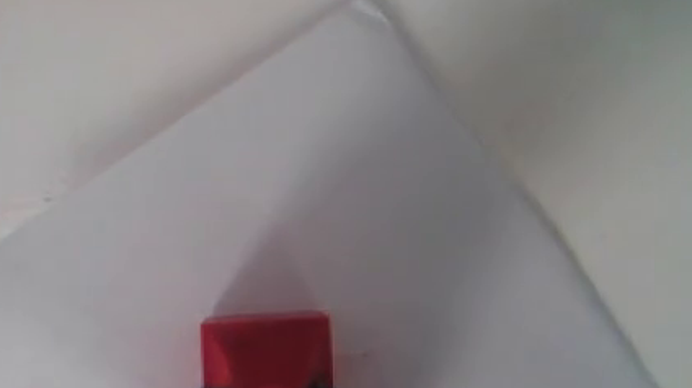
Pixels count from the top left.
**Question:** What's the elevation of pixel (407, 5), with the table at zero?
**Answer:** 0.0cm

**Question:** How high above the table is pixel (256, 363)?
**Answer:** 3.8cm

